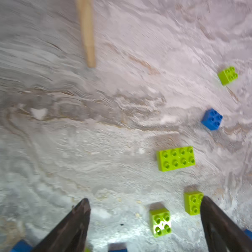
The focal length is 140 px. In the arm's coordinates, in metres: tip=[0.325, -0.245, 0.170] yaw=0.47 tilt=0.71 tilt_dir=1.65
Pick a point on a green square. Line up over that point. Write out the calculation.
Green square: pixel (160, 222)
Spot straight below the gripper: (117, 171)
Offset right in the picture ≈ 0.069 m
Offset up in the picture ≈ -0.074 m
Picture right, in the arm's axes = (cos(yaw), sin(yaw)) = (cos(0.47), sin(0.47)) = (0.892, 0.453)
Picture up, in the arm's axes = (-sin(yaw), cos(yaw)) = (-0.453, 0.892)
Move = offset right · picture right + offset up · picture up = 0.069 · (0.892, 0.453) + (-0.074) · (-0.453, 0.892) = (0.095, -0.035) m
New position = tip + move = (0.325, -0.245) + (0.095, -0.035) = (0.420, -0.280) m
Length of the move = √(0.095² + (-0.035)²) = 0.101 m
Lined up already (within 0.02 m)? 0.101 ≥ 0.02, so no
